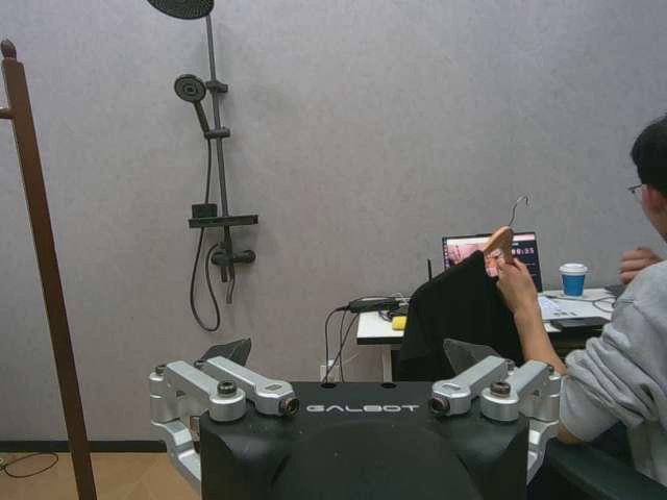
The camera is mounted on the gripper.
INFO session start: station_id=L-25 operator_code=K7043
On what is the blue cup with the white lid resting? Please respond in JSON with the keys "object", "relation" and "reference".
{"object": "blue cup with white lid", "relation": "on", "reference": "white table"}
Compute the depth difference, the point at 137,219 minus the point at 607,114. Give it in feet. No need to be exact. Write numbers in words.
one foot
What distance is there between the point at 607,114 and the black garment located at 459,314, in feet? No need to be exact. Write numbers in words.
four feet
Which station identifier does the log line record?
The log line records the station identifier L-25.
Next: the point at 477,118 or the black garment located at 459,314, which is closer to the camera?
the black garment located at 459,314
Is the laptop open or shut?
It is open.
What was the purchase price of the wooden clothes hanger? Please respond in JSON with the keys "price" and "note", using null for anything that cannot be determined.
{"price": null, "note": "The price of the hanger cannot be determined from the photo."}
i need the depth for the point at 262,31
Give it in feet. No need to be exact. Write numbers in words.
six feet
